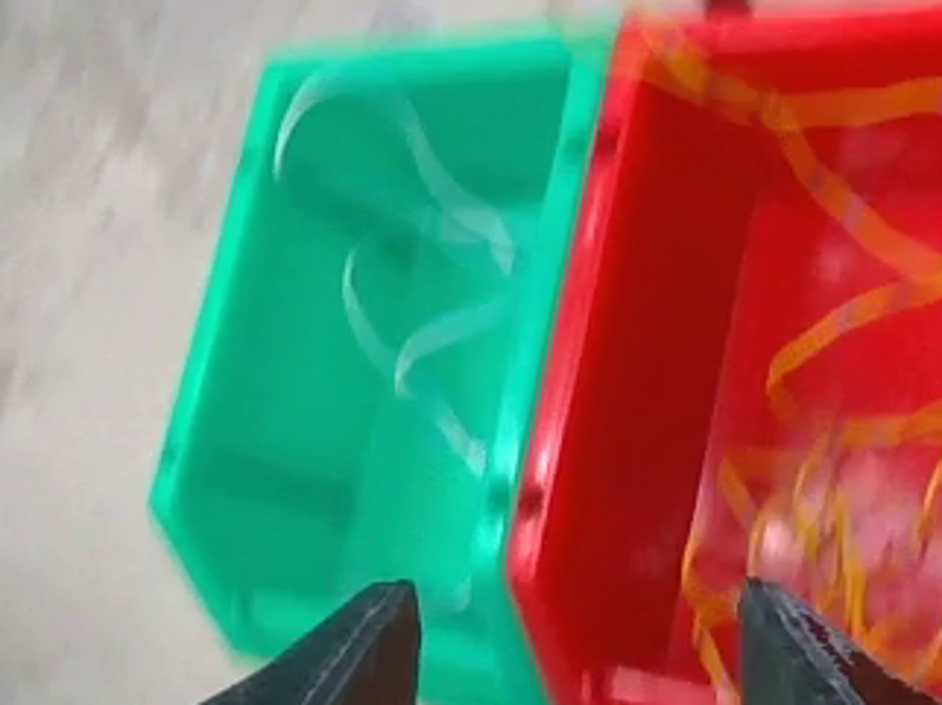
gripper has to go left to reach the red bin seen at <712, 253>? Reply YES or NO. NO
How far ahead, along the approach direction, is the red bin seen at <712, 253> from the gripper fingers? roughly 16.8 centimetres
